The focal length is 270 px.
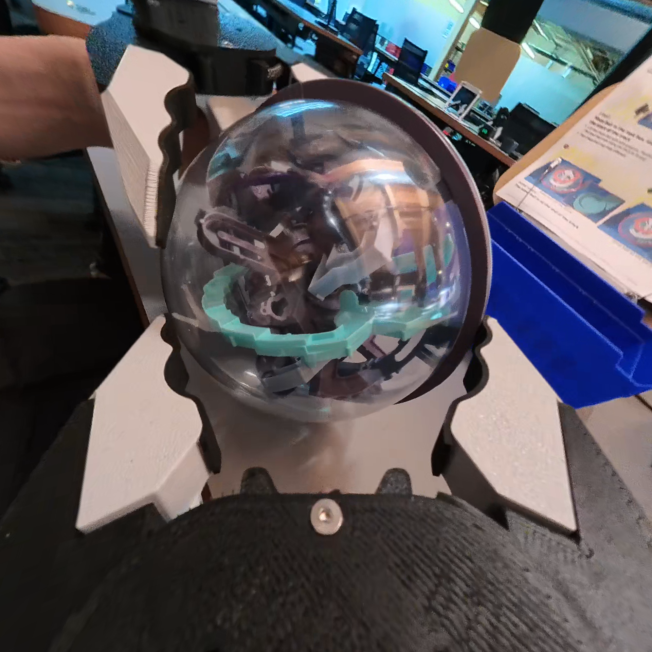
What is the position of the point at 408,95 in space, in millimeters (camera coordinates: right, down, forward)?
(536, -1492, 1772)

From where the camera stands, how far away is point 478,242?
10.1 cm

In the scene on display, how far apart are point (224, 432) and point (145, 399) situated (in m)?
0.10

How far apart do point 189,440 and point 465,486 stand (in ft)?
0.22

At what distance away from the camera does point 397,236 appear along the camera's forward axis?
0.10 meters

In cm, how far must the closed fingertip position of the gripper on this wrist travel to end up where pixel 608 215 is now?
49.2

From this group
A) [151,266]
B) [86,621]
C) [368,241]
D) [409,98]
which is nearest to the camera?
[86,621]

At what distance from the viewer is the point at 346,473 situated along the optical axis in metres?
0.18

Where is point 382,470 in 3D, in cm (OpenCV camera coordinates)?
(4.0, 10.2, 19.4)

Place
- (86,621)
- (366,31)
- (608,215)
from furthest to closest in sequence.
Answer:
(366,31) > (608,215) > (86,621)

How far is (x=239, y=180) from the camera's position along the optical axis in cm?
9.8

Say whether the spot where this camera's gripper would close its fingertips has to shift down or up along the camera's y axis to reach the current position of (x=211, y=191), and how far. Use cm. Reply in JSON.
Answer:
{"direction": "up", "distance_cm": 3.5}

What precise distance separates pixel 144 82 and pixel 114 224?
6.61 inches

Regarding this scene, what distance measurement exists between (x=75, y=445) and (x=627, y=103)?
0.69 metres

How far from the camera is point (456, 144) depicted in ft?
5.65

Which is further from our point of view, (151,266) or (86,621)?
(151,266)

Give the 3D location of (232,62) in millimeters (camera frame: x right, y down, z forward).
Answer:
(-48, -136, 141)

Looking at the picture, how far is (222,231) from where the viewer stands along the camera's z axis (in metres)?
0.10

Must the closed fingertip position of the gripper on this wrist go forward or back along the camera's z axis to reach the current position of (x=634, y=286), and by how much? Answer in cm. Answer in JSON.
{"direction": "forward", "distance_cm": 21.1}

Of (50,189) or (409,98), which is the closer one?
(50,189)

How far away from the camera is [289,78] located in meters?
0.16

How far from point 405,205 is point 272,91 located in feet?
0.45

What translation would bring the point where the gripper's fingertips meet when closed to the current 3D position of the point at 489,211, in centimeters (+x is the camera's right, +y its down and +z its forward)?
(27.4, -17.9, 30.7)

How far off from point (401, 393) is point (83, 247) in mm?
1394

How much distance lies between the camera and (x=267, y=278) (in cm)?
9.7

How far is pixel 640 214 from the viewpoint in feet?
1.23
